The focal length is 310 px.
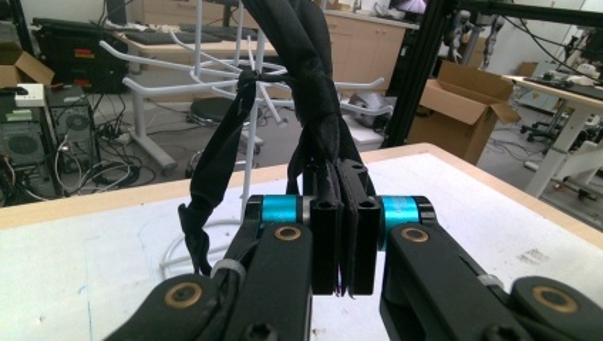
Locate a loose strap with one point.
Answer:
(214, 176)

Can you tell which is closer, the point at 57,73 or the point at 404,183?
the point at 404,183

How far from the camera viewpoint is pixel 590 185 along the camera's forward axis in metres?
2.06

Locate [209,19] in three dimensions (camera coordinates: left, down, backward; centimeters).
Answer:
(67.2, -111.0, -224.8)

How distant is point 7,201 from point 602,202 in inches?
127.34

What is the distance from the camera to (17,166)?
3.891 ft

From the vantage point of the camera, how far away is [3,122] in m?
1.11

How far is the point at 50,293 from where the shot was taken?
275 mm

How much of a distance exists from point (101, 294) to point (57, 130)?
1429 mm

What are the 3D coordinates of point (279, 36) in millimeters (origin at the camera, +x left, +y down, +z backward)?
(7, -45, -103)

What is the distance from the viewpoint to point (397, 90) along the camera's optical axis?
3.53 m

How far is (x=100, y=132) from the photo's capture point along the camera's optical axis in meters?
1.79

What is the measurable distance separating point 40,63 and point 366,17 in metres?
2.64

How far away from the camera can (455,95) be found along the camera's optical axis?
6.126 ft

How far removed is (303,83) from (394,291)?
7.2cm

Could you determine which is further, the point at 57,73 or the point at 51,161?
the point at 57,73

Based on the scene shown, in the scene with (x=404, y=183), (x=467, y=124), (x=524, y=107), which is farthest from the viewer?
(x=524, y=107)

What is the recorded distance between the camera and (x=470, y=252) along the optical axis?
1.380 feet
